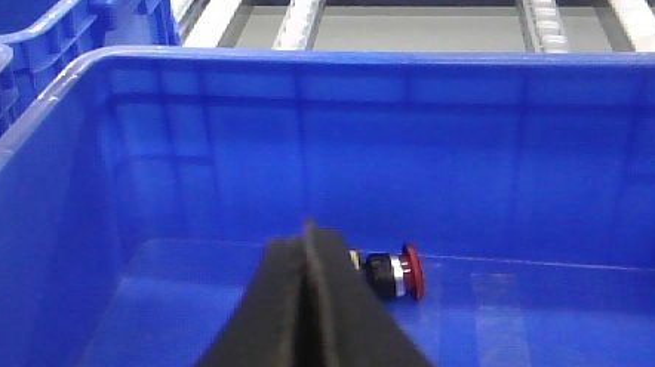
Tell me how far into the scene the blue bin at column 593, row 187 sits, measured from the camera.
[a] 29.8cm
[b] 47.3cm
b

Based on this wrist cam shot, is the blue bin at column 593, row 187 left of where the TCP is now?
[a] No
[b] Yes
a

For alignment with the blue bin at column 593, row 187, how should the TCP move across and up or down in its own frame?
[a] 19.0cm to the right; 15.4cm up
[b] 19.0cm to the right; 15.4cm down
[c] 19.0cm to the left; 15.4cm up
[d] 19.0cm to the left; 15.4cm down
b

